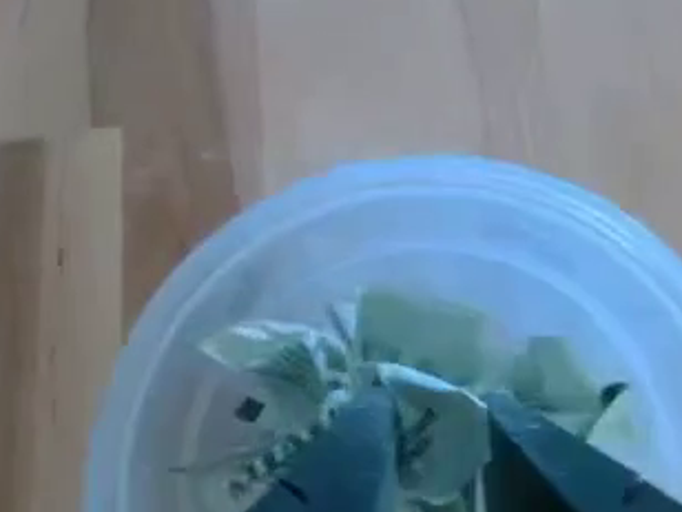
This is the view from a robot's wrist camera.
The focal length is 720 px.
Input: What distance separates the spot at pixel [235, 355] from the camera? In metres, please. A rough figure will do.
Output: 0.13
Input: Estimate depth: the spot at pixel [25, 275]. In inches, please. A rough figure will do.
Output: 9
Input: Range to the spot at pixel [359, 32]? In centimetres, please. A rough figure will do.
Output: 23
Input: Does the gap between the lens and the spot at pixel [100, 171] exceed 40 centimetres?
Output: No.
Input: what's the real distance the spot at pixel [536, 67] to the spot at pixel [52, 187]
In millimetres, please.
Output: 154
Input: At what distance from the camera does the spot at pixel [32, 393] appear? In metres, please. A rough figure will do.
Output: 0.21
